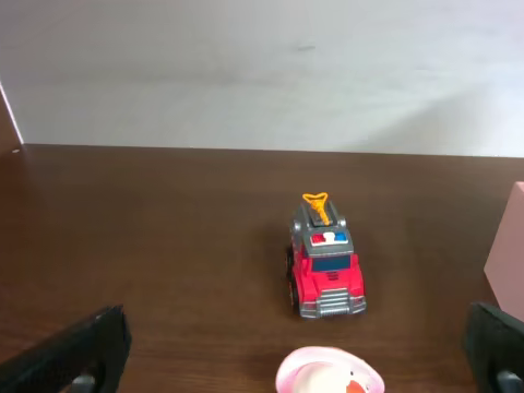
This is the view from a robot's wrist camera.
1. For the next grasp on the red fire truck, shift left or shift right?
Right
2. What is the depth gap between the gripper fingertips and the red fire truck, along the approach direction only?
Around 6.7 inches
